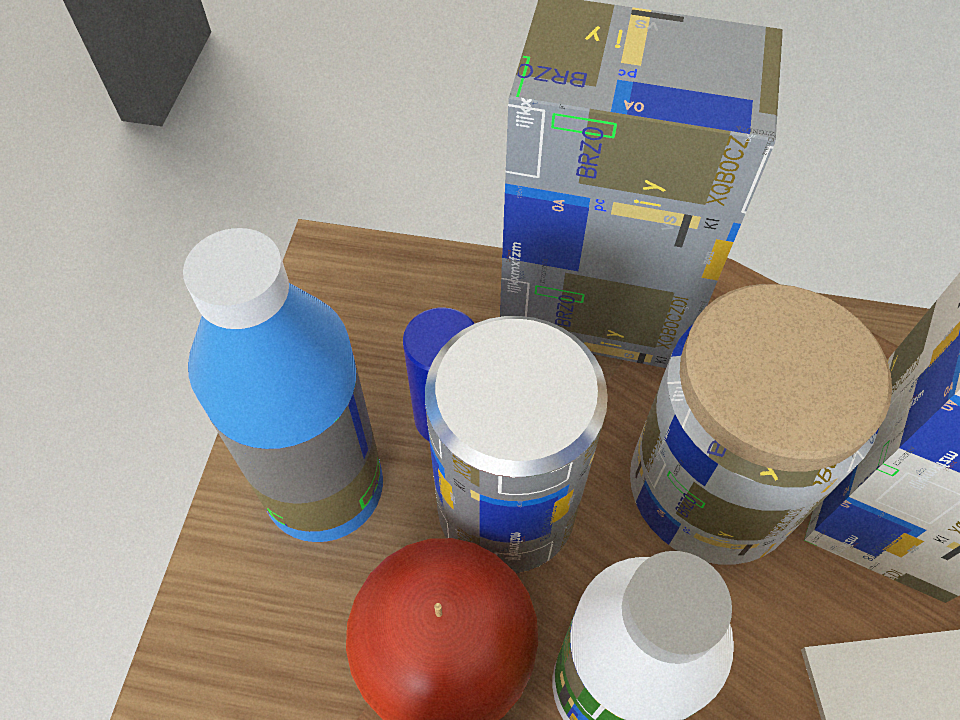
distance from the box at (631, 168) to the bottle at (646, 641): 17.9cm
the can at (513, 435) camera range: 28.8cm
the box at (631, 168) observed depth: 32.6cm
